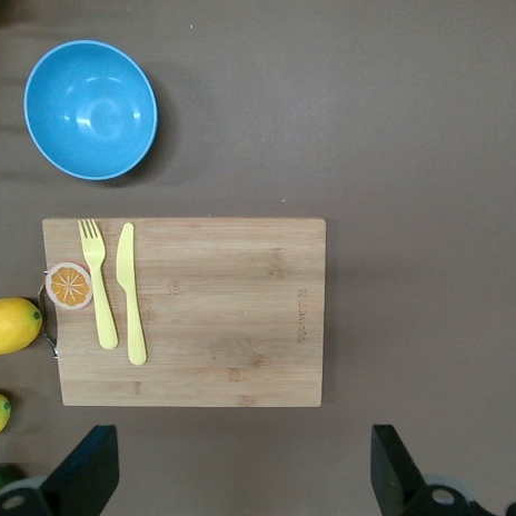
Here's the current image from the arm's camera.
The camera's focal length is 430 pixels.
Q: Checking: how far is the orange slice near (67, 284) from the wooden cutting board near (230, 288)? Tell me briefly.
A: Looks like 19.3 centimeters.
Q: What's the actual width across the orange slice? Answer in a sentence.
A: That'd be about 5.4 centimeters.
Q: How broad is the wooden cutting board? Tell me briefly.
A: About 32.2 centimeters, judging by the image.
